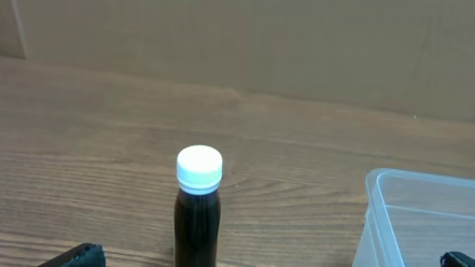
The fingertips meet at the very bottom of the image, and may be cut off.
### Range to the white cap at <198, 162>, in centimeters?
22.6

### left or right of the gripper, the white cap at <198, 162>?
left

